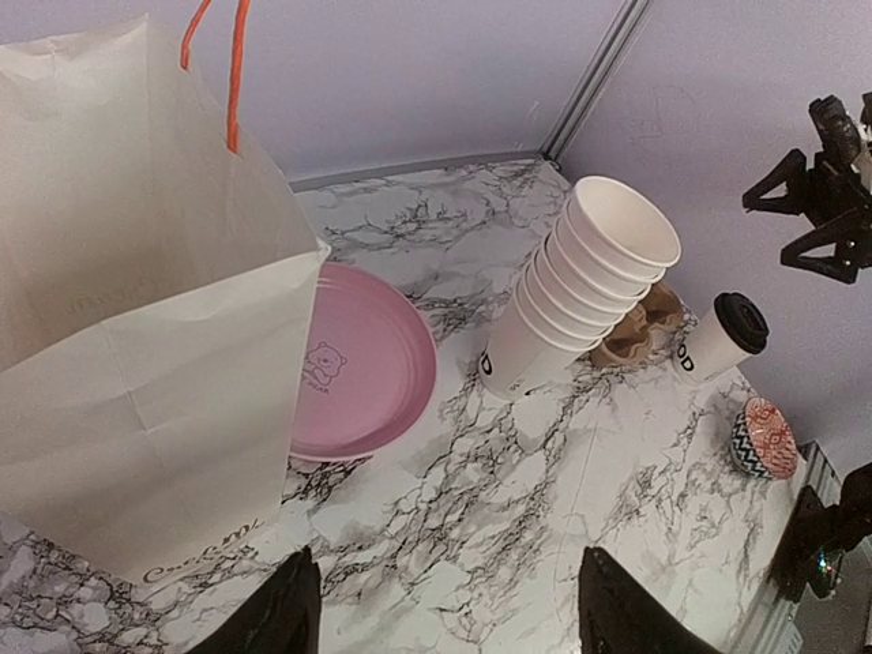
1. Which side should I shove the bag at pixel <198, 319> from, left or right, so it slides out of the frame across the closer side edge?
Right
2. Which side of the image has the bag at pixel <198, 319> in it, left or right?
Left
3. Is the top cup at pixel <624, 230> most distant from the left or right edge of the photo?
Left
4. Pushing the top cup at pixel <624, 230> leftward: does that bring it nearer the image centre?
Yes
